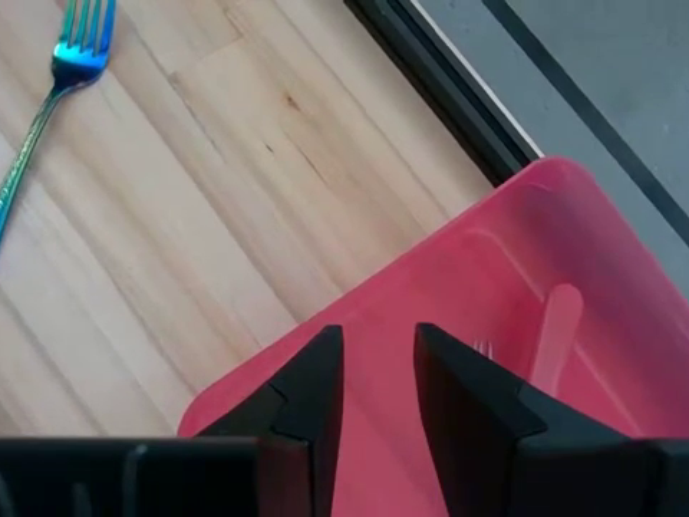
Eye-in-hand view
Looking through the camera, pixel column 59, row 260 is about 20 centimetres away.
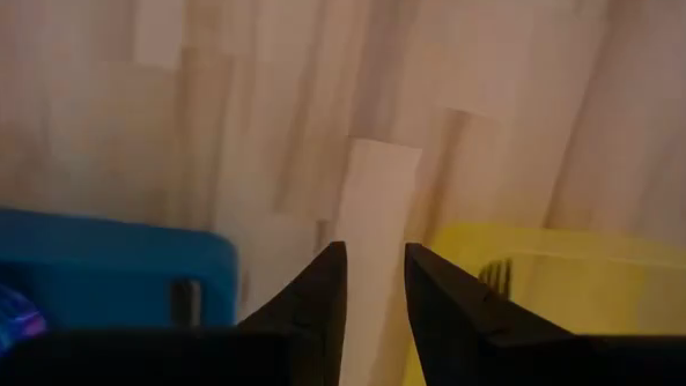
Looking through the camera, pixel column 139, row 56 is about 19 centimetres away.
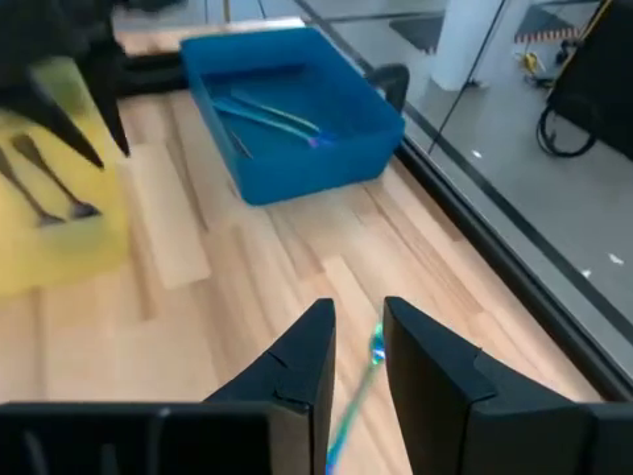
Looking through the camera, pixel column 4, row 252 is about 37 centimetres away.
